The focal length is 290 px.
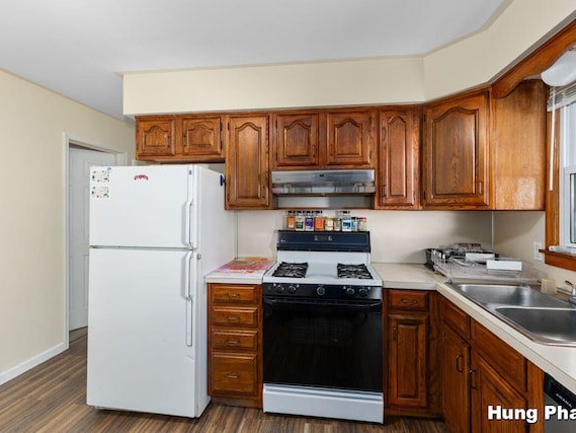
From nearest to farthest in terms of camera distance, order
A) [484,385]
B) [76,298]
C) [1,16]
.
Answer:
1. [484,385]
2. [1,16]
3. [76,298]

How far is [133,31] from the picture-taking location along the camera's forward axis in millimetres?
1835

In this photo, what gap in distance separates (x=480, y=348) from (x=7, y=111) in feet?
12.3

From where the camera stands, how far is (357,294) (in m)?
1.90

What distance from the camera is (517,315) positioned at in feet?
4.73

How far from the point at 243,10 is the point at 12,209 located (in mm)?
2481

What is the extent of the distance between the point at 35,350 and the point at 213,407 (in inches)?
72.7

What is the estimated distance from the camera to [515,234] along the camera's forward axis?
2071mm

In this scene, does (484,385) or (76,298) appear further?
(76,298)

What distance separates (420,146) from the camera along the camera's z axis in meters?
2.22

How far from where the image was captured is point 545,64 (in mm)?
1495

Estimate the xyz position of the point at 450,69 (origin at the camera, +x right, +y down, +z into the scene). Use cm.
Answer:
(114, -103, 201)

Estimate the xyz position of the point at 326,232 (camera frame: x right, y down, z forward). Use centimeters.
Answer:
(33, 14, 248)

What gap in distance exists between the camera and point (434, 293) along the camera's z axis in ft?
6.22

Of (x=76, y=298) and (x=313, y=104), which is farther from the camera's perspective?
(x=76, y=298)

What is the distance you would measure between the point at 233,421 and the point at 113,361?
3.05ft

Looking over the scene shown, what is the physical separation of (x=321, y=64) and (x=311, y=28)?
46cm

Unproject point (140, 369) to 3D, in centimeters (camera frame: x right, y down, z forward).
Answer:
(-102, 106, 199)

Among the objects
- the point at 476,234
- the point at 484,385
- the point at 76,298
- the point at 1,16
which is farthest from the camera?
the point at 76,298

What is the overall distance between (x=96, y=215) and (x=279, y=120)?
1.54 m

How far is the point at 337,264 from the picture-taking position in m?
2.47

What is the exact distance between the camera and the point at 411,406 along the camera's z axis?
1926mm

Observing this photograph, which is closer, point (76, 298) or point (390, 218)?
point (390, 218)
